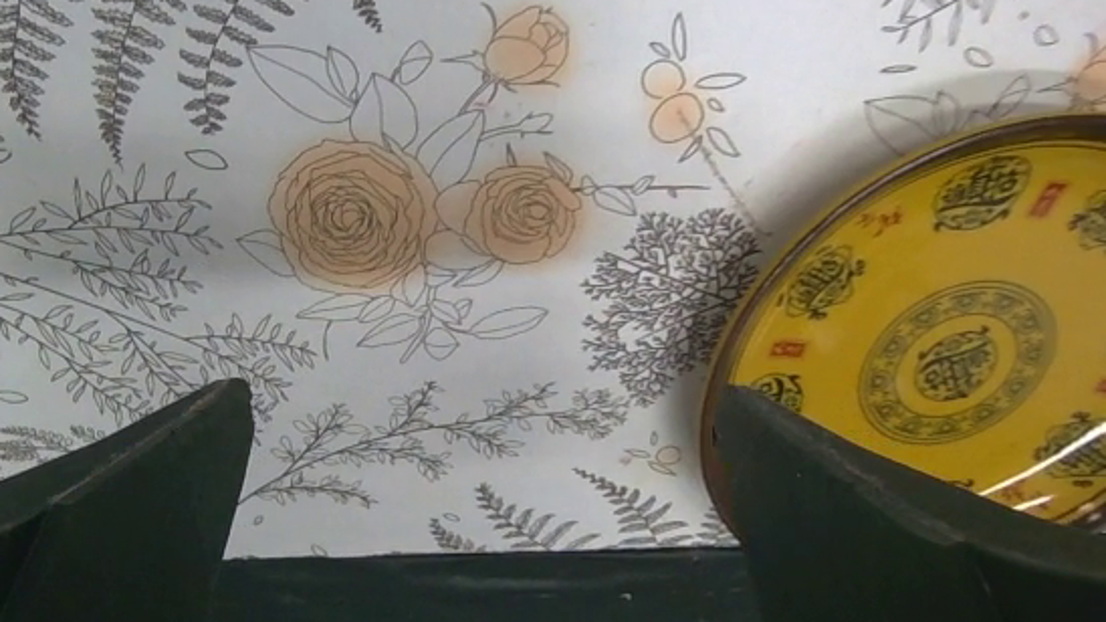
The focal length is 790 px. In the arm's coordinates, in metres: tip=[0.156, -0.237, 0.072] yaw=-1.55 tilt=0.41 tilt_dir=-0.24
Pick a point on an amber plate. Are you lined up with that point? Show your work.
Amber plate: at (955, 322)
Where the gripper would land: (458, 273)
Offset right in the image ≈ 0.135 m
Offset up in the image ≈ -0.017 m
Image right, in the arm's axes = (cos(yaw), sin(yaw)) = (cos(-1.55), sin(-1.55)) = (0.021, -1.000)
Image up, in the arm's axes = (-sin(yaw), cos(yaw)) = (1.000, 0.021)
Move = offset right * image right + offset up * image up = 0.135 * (0.021, -1.000) + (-0.017) * (1.000, 0.021) = (-0.014, -0.135) m
Goal = tip + move = (0.156, -0.237) + (-0.014, -0.135) = (0.142, -0.372) m
Length of the move = sqrt((-0.014)^2 + (-0.135)^2) = 0.136 m
Lined up (within 0.02 m)? 0.136 >= 0.02, so no
